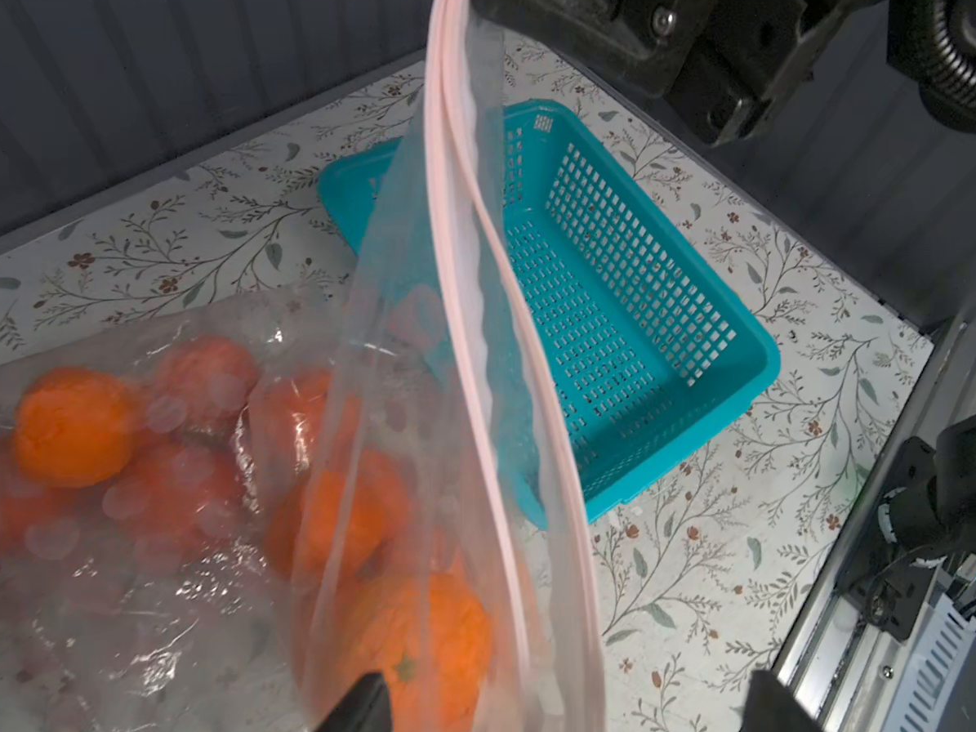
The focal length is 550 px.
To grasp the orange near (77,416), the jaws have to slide left.
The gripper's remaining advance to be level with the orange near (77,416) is 21.4 cm.
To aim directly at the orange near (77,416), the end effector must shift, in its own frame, down.
